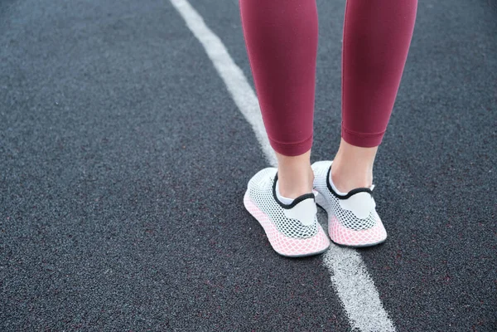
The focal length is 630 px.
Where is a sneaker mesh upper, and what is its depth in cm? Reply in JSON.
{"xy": [274, 208], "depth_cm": 121.5}
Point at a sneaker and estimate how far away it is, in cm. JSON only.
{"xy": [285, 218], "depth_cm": 119.5}
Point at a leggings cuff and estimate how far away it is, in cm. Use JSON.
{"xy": [291, 147], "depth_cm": 108.3}
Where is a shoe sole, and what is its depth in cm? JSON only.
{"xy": [285, 241], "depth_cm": 118.8}
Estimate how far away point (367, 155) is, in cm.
113.6
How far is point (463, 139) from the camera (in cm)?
145.2
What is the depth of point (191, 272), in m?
1.17
